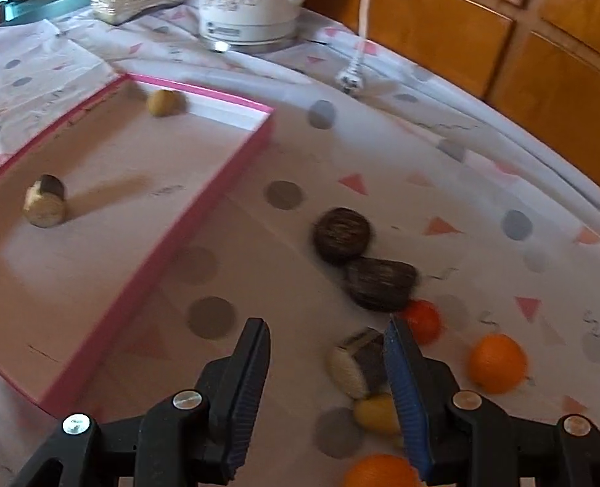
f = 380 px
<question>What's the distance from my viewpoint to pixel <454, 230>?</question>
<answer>Pixel <454, 230> sits about 12.3 in away.</answer>
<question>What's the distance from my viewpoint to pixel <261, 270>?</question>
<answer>Pixel <261, 270> sits about 10.3 in away.</answer>
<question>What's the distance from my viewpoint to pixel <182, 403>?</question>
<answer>Pixel <182, 403> sits about 3.0 in away.</answer>
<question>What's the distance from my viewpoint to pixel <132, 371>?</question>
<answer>Pixel <132, 371> sits about 7.9 in away.</answer>
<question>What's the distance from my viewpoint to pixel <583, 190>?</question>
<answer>Pixel <583, 190> sits about 13.9 in away.</answer>
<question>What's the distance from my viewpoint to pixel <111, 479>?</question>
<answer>Pixel <111, 479> sits about 2.6 in away.</answer>
